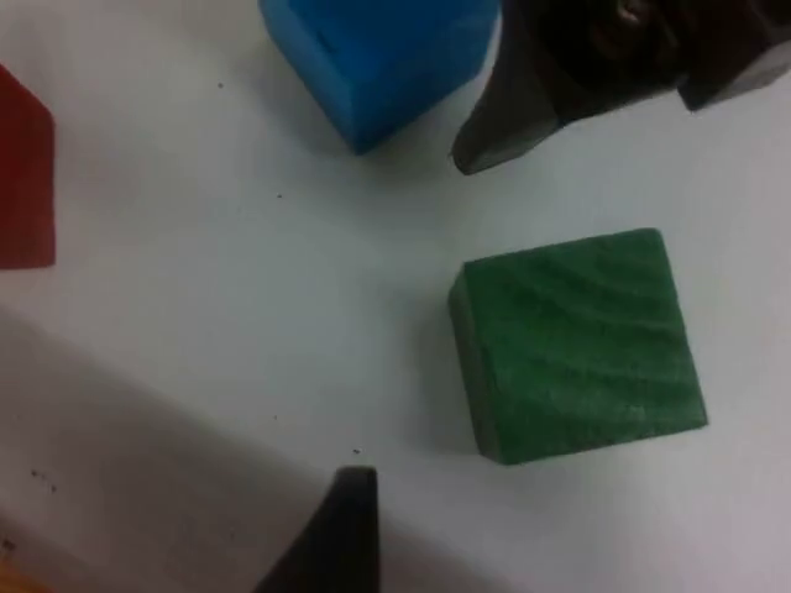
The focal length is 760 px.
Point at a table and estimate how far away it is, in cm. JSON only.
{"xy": [249, 310], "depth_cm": 22.7}
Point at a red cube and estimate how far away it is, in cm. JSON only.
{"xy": [25, 185], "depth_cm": 22.4}
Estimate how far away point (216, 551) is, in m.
0.215
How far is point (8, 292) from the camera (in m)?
0.228
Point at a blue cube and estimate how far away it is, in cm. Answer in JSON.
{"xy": [372, 56], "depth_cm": 18.9}
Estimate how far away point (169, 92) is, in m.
0.238
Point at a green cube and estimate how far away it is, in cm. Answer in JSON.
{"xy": [577, 347], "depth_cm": 17.5}
